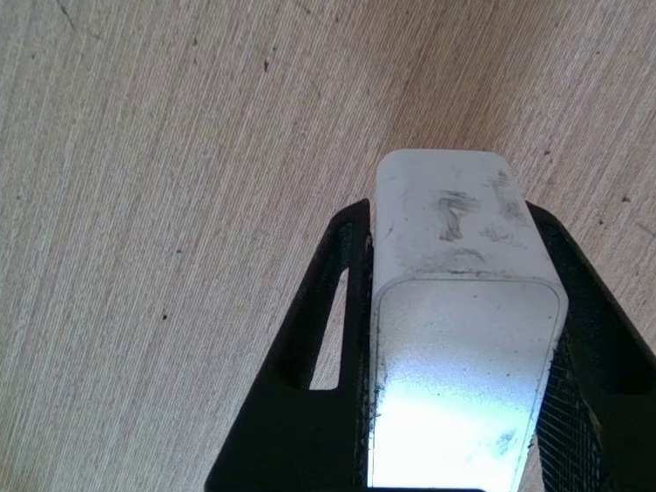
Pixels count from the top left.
Input: The scuffed white cube at (460, 272) and point (199, 224): which is further from the camera?
Output: point (199, 224)
Input: depth from camera for point (431, 119)
Report lengths in cm. Just the number.
Output: 14.5
Input: Point (463, 185) vs point (348, 163), which is nearer the lens?
Output: point (463, 185)
Input: Which of point (14, 21) and point (436, 159) is at the greater distance from the camera?
Output: point (14, 21)
